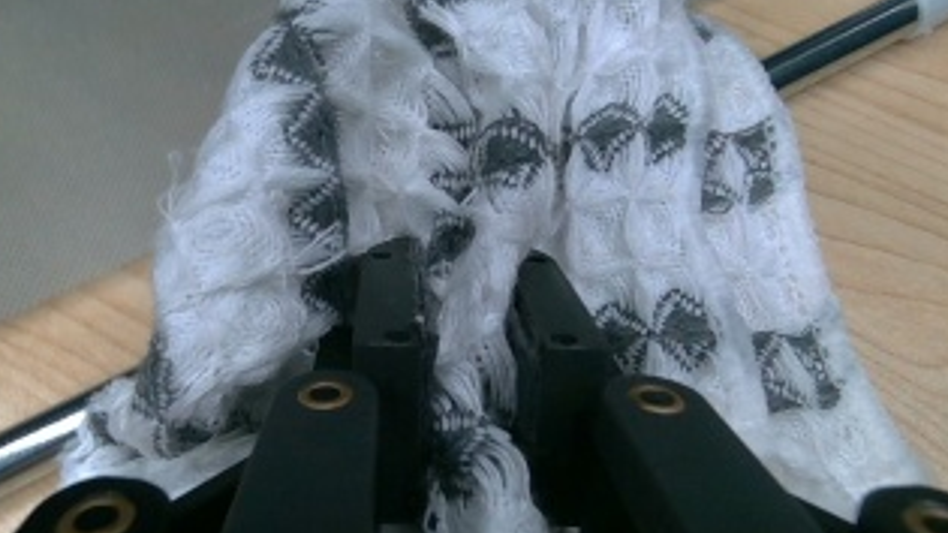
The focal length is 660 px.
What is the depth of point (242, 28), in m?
0.152
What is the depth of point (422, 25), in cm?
10.5
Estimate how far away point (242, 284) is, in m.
0.090
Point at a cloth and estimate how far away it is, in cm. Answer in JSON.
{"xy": [492, 103], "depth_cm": 10.1}
